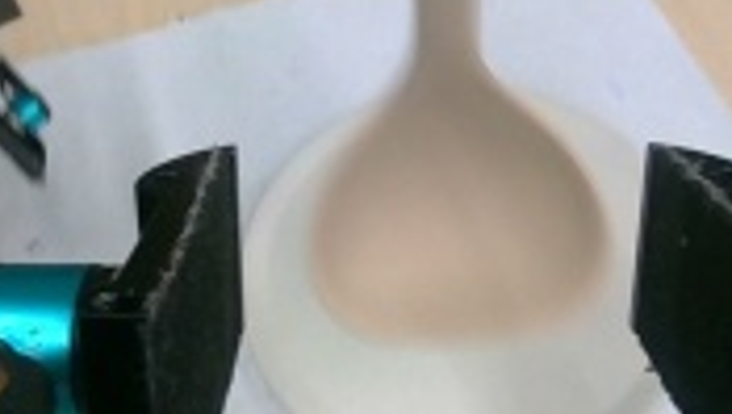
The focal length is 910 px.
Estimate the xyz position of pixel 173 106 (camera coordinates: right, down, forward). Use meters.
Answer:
(-0.106, -0.055, 0.495)

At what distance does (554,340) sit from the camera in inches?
15.26

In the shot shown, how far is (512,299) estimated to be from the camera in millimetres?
396

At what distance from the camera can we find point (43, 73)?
20.45 inches

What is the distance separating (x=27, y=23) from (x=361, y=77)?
23.4 centimetres

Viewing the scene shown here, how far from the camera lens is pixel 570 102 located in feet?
1.573

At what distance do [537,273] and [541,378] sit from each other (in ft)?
0.152

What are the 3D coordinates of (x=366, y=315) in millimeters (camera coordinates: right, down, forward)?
(0, 47, 399)

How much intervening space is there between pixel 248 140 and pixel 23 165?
135 mm

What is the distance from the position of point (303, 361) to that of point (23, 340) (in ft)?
1.056

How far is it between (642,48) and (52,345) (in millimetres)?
467

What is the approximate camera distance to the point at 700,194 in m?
0.094

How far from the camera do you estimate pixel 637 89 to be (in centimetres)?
48.0

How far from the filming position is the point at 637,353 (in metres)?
0.380

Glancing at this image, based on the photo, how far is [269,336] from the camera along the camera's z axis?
402 mm

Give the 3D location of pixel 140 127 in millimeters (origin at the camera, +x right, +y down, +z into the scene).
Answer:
(-123, -43, 489)

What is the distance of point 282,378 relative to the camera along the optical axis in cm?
39.0
